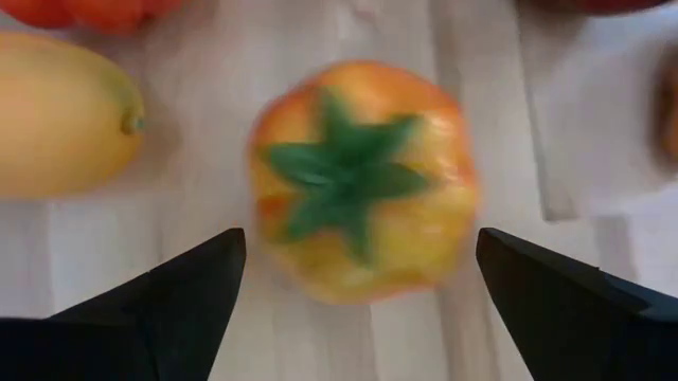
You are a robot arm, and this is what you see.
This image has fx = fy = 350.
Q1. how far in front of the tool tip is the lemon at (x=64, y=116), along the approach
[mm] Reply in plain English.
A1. Along the tool axis, the lemon at (x=64, y=116) sits beyond the tool tip by 8 millimetres.

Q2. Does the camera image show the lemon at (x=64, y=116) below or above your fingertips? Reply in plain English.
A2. In the camera image, the lemon at (x=64, y=116) is above the fingertips.

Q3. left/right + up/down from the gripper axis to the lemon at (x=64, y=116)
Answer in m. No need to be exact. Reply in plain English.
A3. The sideways and vertical offset from the gripper's axis to the lemon at (x=64, y=116) is 0.09 metres left and 0.04 metres up.

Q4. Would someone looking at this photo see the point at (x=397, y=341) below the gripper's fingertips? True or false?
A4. True.

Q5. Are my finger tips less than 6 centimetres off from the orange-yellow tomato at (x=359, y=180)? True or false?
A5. True.

